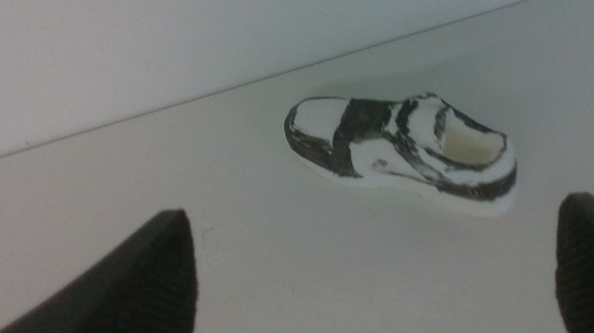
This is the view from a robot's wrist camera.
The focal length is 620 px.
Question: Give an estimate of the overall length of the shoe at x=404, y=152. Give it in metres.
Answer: Roughly 0.166 m.

